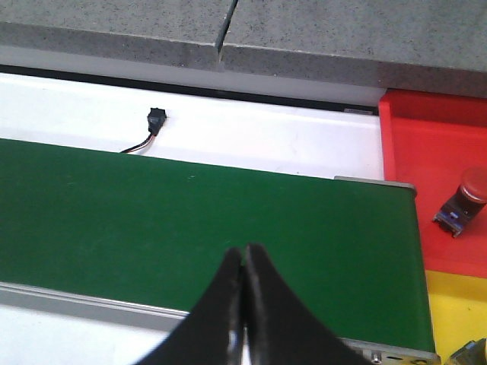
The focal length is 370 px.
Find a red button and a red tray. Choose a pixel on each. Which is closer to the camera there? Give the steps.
Red button: pixel (474, 178), depth: about 36.0 cm
Red tray: pixel (434, 133), depth: about 50.0 cm
Comparison: 36.0 < 50.0
Closer to the camera: red button
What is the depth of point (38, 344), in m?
0.34
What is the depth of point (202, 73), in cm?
51.9
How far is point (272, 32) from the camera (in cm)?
47.9
